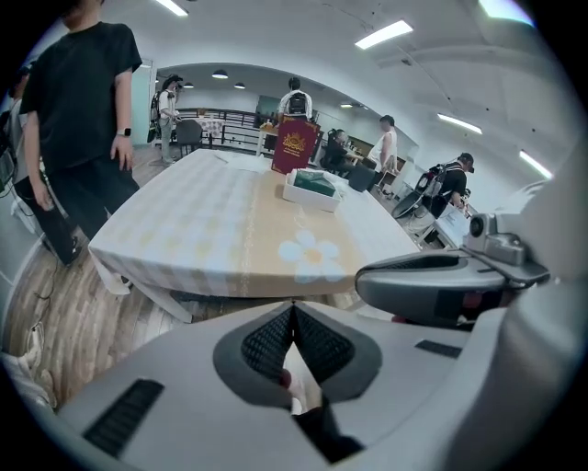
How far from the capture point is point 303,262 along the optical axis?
32.0cm

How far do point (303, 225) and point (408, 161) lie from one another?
6483 millimetres

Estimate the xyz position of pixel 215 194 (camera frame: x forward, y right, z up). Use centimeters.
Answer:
(40.2, -25.3, 13.2)

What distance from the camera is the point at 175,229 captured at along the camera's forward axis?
0.27 m

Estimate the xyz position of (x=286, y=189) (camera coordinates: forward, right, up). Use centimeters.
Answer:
(47.0, -2.8, 16.3)

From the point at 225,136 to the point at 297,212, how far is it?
4.21 m

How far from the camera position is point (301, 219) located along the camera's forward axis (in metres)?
0.44

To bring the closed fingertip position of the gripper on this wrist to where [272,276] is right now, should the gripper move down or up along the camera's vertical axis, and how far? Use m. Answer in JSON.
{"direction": "down", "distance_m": 0.030}

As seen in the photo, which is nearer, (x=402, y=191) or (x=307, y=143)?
(x=307, y=143)

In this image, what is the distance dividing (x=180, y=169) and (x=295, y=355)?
47.57 inches

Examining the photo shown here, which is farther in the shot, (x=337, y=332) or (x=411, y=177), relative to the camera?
(x=411, y=177)

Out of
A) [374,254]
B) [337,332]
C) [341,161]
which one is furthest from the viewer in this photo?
[341,161]

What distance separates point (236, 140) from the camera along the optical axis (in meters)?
3.24

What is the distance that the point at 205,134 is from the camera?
2.13m

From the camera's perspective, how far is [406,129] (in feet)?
11.23

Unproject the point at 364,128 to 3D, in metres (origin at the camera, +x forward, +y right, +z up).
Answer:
(3.948, 2.515, 3.858)

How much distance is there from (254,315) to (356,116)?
19.976 feet

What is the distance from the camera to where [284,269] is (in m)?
0.29

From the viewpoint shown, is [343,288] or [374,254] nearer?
[343,288]

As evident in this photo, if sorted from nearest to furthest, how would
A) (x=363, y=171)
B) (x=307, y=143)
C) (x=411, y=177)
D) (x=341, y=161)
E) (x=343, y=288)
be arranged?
1. (x=343, y=288)
2. (x=307, y=143)
3. (x=363, y=171)
4. (x=341, y=161)
5. (x=411, y=177)

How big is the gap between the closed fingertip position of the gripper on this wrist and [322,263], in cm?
23.5

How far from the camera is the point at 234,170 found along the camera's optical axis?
1.842 ft

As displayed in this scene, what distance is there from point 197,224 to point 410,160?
6714 millimetres

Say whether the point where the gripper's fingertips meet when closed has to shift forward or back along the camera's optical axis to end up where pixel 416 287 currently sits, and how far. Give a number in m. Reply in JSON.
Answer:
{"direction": "back", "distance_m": 0.048}

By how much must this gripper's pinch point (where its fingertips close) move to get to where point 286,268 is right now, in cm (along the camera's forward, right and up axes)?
(18.5, -2.5, -1.7)

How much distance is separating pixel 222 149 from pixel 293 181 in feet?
12.00

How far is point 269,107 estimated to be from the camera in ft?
10.86
